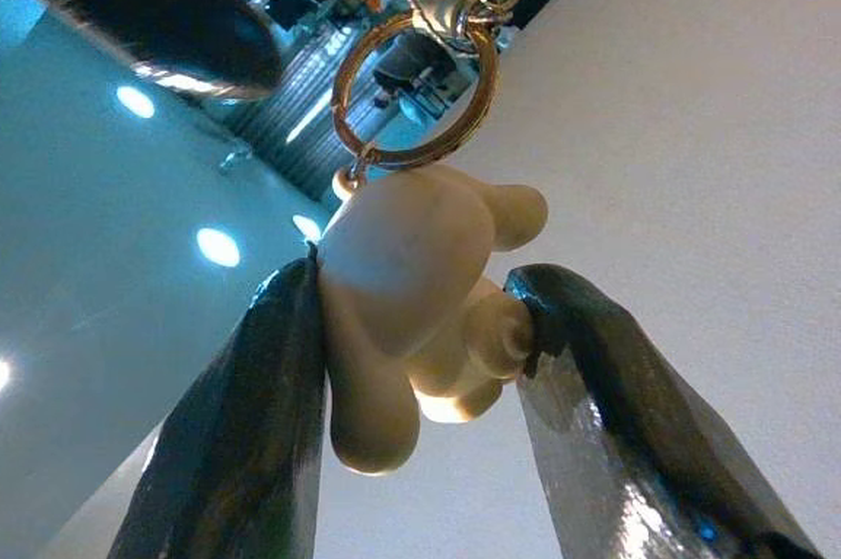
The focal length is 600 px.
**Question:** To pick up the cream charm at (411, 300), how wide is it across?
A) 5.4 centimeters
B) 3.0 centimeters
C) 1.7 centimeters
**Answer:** B

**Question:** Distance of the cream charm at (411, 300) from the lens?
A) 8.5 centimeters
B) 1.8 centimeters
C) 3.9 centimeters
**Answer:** A

